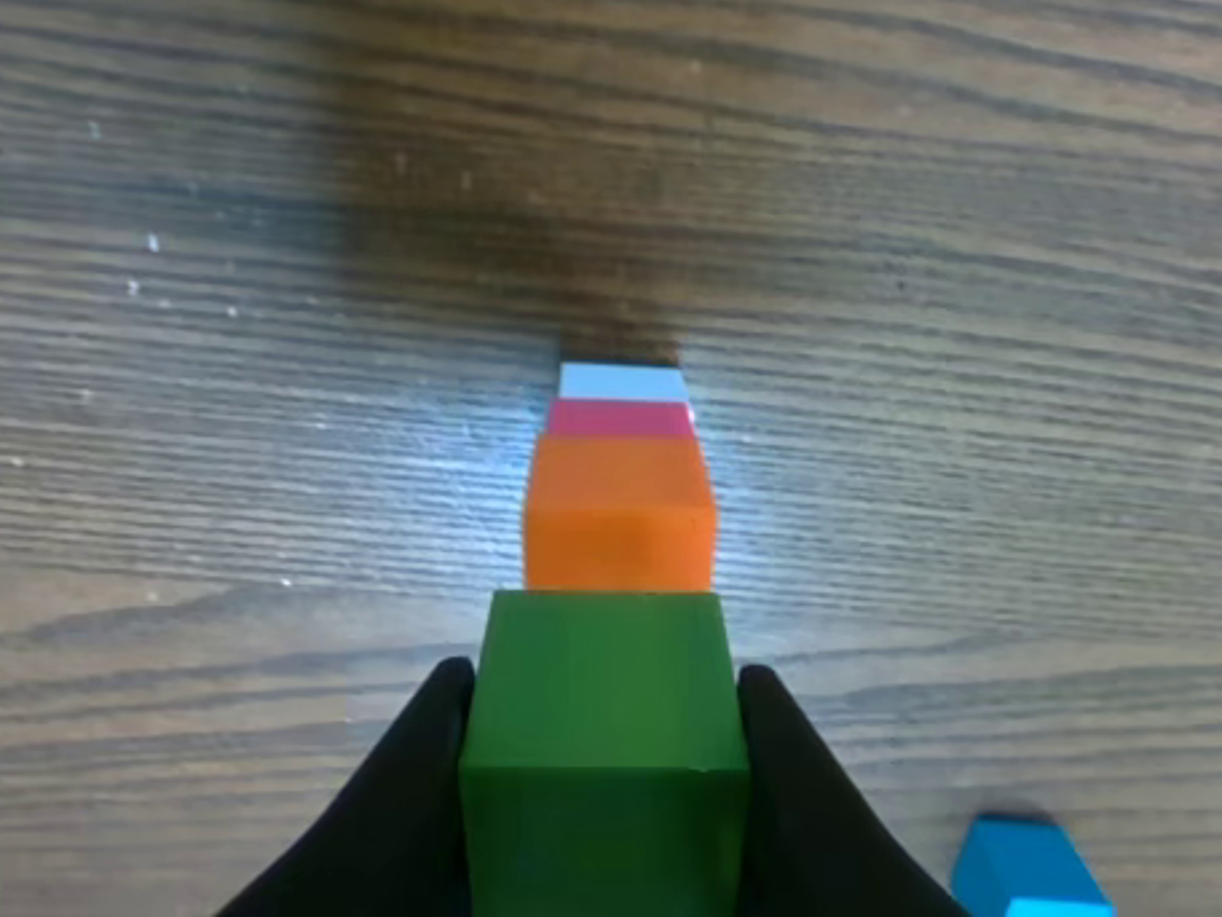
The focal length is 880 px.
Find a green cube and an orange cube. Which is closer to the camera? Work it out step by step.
Green cube: pixel (606, 778), depth ~ 7.5 cm
Orange cube: pixel (617, 492), depth ~ 12.1 cm
Depths: 7.5 < 12.1
Closer: green cube
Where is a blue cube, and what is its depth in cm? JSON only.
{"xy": [1022, 878], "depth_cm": 21.8}
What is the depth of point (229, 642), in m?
0.212
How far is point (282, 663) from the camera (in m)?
0.214
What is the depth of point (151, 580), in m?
0.206
